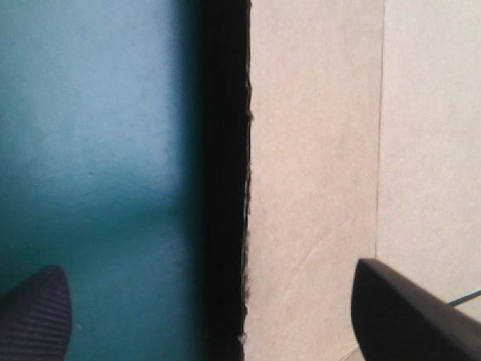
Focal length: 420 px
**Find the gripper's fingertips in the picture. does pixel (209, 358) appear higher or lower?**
Lower

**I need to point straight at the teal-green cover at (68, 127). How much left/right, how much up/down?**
Left: 46 mm, then up: 40 mm

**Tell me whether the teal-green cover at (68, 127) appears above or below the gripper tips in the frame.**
Above

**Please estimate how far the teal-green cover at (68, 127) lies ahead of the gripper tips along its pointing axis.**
33 mm

